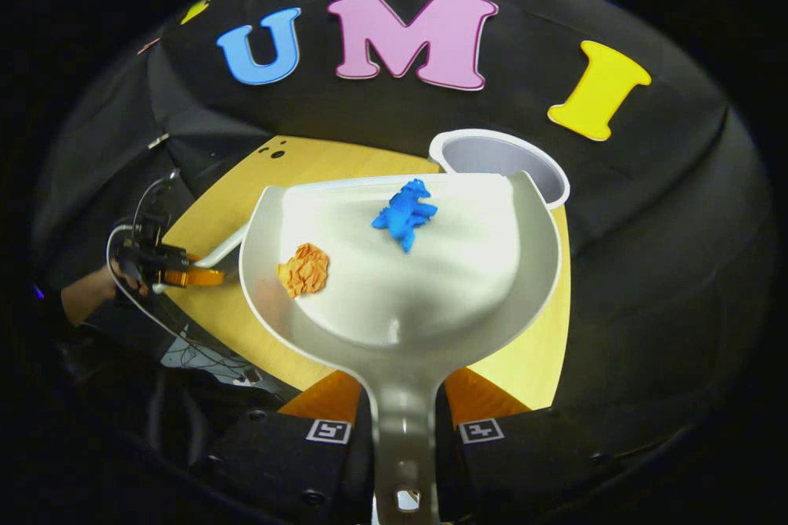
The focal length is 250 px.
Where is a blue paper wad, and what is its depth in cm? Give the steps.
Position in the image: (404, 212)
Edge pixels: (391, 198), (423, 224)
Size in the image = sqrt((423 - 391)^2 + (224 - 198)^2) = 41 px
True size ≈ 3.0 cm
Distance from the camera = focal length * true size / size in the image = 250 * 3.0 / 41 = 18.3 cm
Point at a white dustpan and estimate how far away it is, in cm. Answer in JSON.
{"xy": [440, 275], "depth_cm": 16.2}
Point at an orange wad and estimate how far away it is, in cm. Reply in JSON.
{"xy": [304, 269], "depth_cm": 15.9}
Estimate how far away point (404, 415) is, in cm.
8.5
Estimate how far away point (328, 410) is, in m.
0.079
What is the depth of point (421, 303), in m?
0.155
